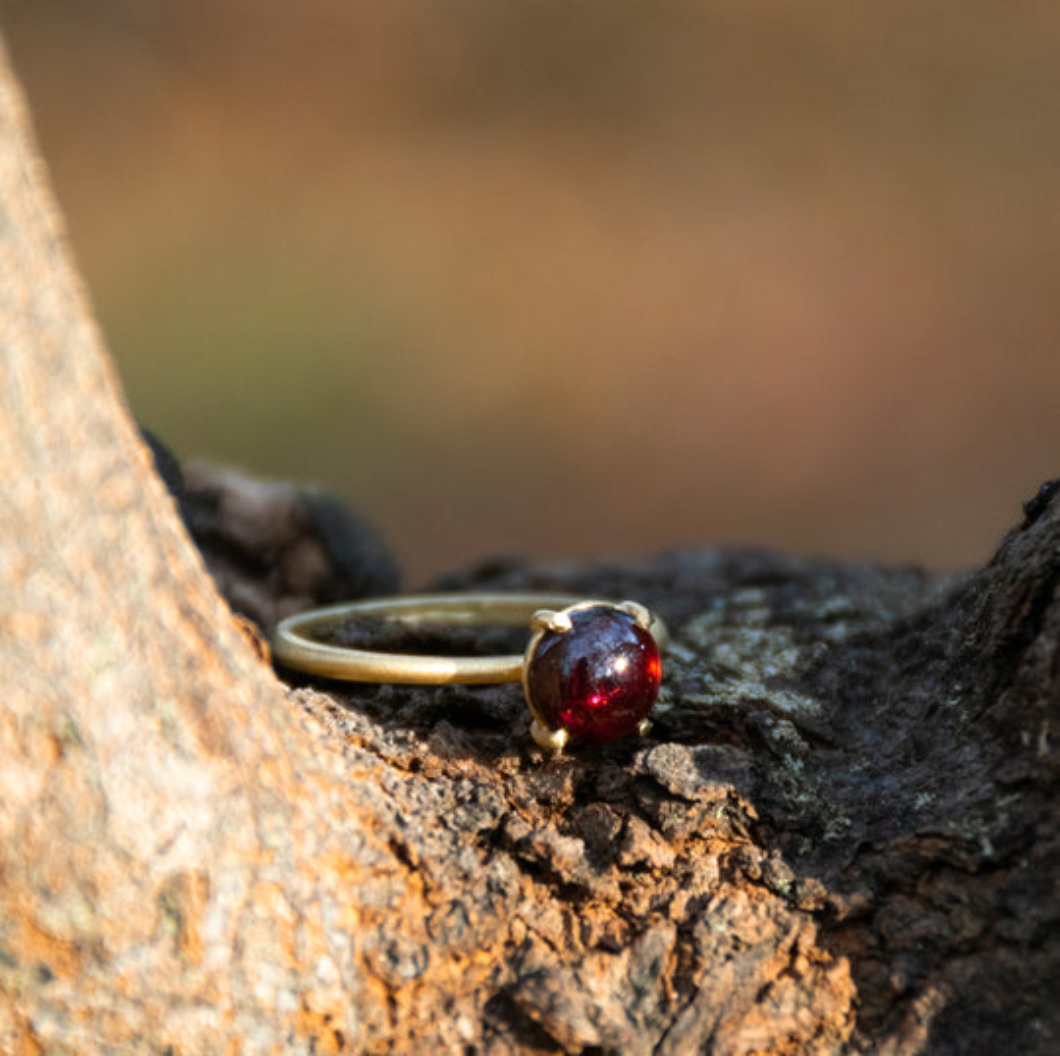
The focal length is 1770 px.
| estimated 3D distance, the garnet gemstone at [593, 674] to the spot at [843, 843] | 1.5 cm. |
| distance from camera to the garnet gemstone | 8.9 cm. |
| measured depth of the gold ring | 9.1 cm. |
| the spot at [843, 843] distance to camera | 8.4 cm. |
